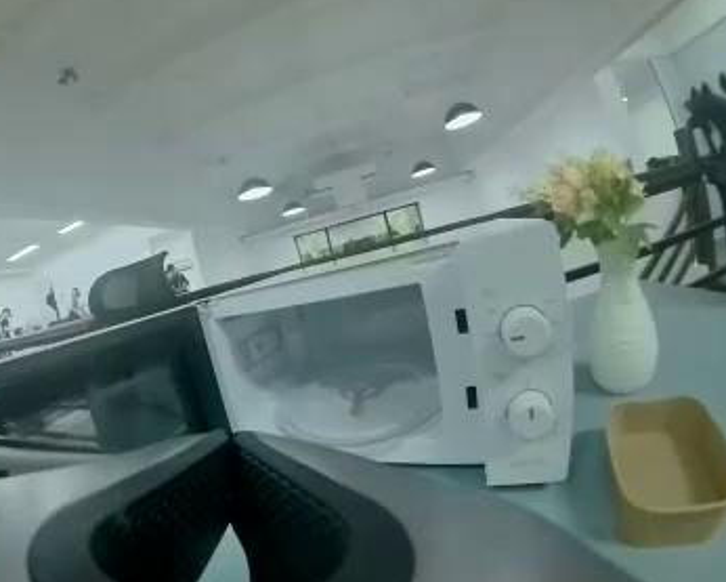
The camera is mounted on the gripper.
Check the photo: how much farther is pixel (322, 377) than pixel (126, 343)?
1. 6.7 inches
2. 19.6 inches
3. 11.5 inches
3
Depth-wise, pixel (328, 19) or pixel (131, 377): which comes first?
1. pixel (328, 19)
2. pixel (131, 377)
2
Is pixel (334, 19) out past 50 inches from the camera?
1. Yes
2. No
1
